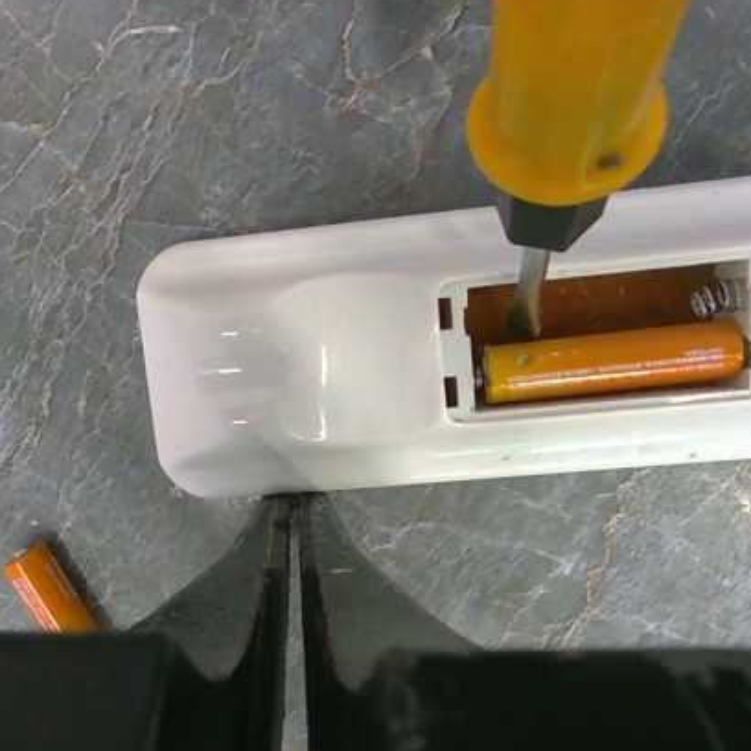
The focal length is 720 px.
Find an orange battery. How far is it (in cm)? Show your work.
Location: (707, 350)
Edge pixels: (484, 376), (744, 347)
Size in the image = √((744 − 484)² + (376 − 347)²) = 262 px
Physical size ≈ 4.2 cm
Distance = focal length × physical size ÷ size in the image = 720 × 4.2 ÷ 262 = 11.5 cm
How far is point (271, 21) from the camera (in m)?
0.14
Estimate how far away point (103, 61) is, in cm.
14.2
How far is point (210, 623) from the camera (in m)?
0.08
